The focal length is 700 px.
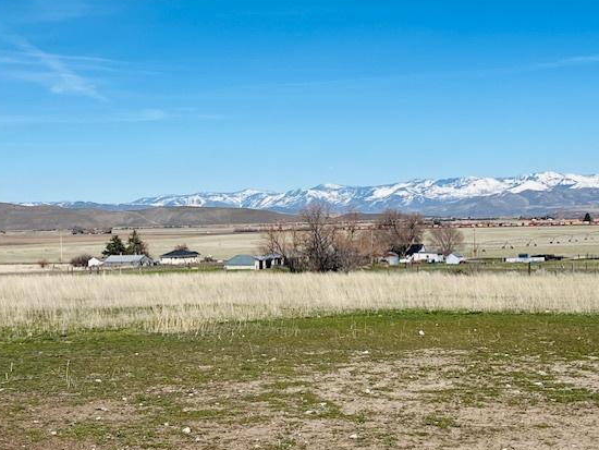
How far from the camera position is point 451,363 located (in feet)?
49.7

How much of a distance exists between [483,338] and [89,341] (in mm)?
10875

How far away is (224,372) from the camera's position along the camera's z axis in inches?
560

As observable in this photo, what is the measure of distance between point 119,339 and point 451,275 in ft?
75.6

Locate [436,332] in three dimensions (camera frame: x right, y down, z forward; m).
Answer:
(4.03, 3.18, 20.46)

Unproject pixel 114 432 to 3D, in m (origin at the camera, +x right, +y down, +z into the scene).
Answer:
(-2.59, 2.90, 9.72)

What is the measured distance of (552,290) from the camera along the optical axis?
2952cm

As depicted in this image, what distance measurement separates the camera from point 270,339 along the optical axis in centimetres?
1931

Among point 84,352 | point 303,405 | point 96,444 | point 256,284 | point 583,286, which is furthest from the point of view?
point 256,284

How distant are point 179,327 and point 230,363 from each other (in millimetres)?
6708

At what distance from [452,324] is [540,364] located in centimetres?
756

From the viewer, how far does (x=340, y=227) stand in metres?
61.8

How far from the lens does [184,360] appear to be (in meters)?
15.8

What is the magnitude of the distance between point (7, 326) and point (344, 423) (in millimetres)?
16262

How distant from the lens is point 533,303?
1056 inches

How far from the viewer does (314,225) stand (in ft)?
175

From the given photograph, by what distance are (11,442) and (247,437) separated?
3.15m

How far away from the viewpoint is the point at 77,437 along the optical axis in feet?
31.1

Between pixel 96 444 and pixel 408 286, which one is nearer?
pixel 96 444

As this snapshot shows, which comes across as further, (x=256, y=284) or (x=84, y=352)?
(x=256, y=284)

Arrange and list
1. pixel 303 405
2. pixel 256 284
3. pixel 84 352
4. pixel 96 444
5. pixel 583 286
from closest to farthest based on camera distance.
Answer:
pixel 96 444 < pixel 303 405 < pixel 84 352 < pixel 583 286 < pixel 256 284

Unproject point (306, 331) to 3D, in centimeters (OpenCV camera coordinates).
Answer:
(21, 322, 2092)
